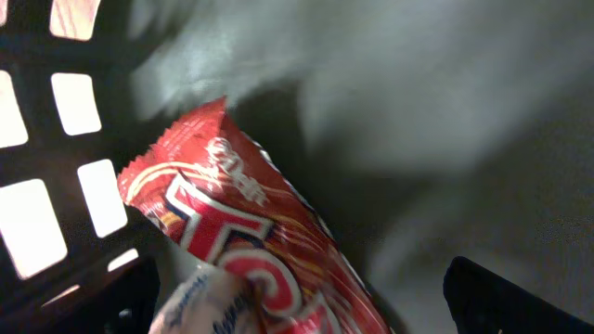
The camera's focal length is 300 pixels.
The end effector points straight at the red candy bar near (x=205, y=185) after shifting 2.7 cm left and 2.8 cm up.
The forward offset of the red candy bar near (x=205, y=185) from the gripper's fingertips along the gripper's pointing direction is 0.7 cm.
